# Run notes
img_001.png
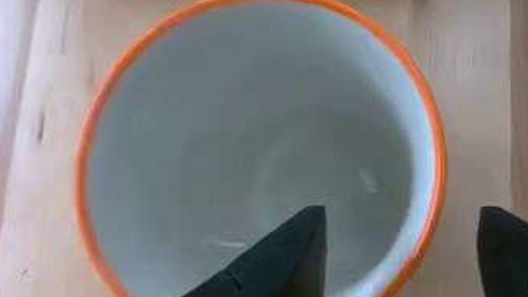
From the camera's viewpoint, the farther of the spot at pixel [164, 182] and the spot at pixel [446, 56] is the spot at pixel [446, 56].
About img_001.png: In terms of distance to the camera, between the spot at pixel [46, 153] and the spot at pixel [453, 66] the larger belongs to the spot at pixel [46, 153].
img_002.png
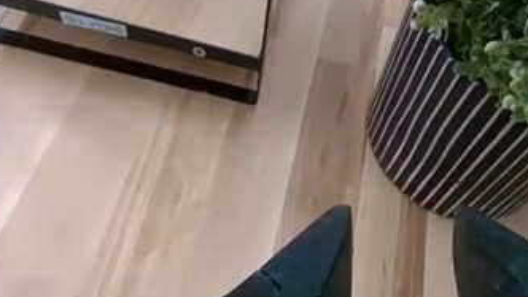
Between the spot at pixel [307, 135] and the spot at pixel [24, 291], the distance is 17 cm.
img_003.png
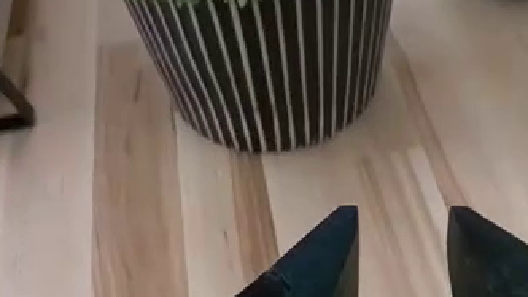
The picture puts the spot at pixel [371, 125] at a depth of 29 cm.
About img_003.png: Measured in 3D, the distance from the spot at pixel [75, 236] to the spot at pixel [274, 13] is 16 cm.
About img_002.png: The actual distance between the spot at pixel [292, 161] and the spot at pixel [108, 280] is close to 12 cm.
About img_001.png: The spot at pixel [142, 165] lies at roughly 14 cm from the camera.
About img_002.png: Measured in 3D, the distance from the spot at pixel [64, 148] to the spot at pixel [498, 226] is 27 cm.
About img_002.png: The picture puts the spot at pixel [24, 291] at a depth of 27 cm.
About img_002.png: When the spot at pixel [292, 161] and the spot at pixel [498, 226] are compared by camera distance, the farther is the spot at pixel [292, 161].
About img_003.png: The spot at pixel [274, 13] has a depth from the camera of 20 cm.
